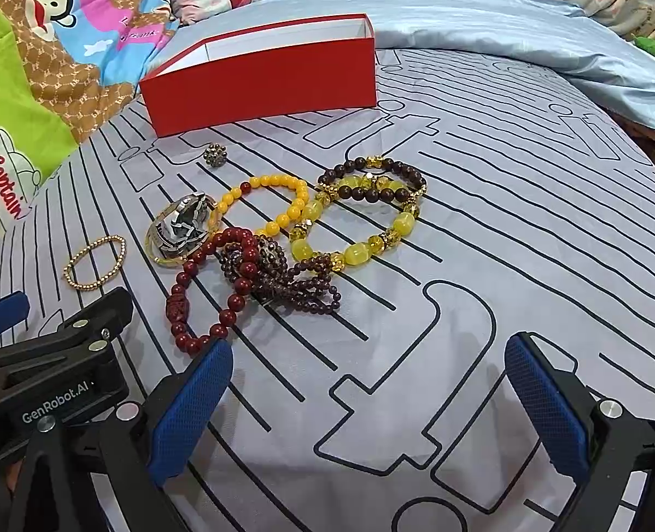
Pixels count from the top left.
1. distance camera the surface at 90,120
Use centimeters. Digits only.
43.4
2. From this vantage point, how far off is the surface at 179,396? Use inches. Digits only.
3.2
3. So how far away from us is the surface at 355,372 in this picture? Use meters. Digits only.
0.130
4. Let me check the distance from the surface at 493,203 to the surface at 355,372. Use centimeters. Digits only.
12.7
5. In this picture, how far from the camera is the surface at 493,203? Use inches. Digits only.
7.1
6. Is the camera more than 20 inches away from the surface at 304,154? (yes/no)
no
